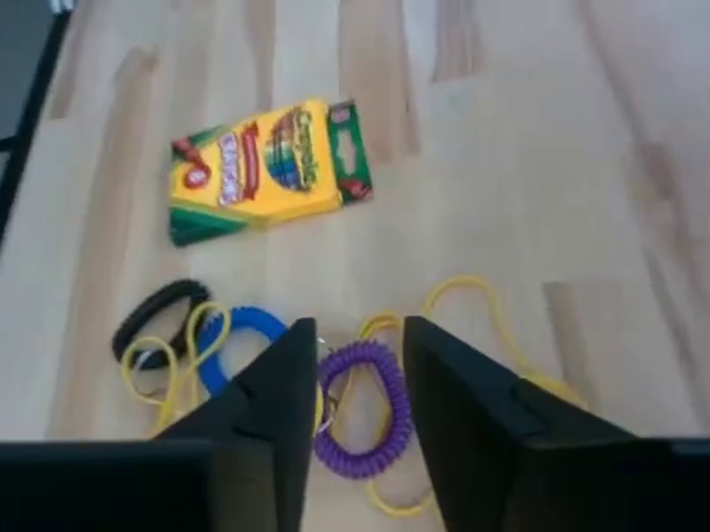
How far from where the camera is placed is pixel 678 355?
0.196 meters

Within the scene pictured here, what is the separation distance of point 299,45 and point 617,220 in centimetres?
22.0

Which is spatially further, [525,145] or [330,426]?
[525,145]

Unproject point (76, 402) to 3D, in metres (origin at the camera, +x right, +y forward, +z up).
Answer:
(-0.146, 0.243, -0.072)

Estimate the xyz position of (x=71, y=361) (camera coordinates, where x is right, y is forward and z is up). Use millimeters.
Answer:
(-155, 254, -52)

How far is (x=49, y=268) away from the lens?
0.284 m

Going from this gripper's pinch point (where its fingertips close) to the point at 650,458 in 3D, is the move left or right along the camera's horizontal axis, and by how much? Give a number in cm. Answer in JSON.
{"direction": "right", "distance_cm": 1.9}

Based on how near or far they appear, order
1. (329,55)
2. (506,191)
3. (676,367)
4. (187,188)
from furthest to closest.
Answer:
(329,55) > (187,188) > (506,191) > (676,367)

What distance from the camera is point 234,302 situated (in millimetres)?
247

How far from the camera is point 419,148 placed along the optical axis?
26.2 cm

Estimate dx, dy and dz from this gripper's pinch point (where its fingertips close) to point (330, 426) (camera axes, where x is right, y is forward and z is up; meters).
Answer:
(-0.015, 0.102, -0.052)

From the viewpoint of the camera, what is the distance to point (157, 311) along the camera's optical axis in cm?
25.3

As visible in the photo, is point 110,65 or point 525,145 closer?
point 525,145

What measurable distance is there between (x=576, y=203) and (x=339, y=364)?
0.436 ft

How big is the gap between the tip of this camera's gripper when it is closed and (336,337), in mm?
120

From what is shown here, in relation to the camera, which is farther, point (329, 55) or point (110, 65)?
point (110, 65)

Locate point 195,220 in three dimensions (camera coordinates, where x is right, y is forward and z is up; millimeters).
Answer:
(-88, 262, 25)

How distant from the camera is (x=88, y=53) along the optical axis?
36.7 cm

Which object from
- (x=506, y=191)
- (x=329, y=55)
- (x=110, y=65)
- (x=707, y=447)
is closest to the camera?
(x=707, y=447)

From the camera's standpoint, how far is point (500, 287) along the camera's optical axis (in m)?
0.222

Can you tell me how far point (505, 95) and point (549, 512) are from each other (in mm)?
249

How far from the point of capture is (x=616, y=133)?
0.790ft

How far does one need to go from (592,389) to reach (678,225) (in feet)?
0.273

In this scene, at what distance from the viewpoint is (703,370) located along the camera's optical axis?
0.631 ft

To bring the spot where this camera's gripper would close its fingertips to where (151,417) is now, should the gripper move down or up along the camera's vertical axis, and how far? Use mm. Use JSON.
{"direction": "down", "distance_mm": 56}

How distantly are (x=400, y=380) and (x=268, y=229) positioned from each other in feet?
0.357

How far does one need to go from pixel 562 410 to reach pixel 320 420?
159mm
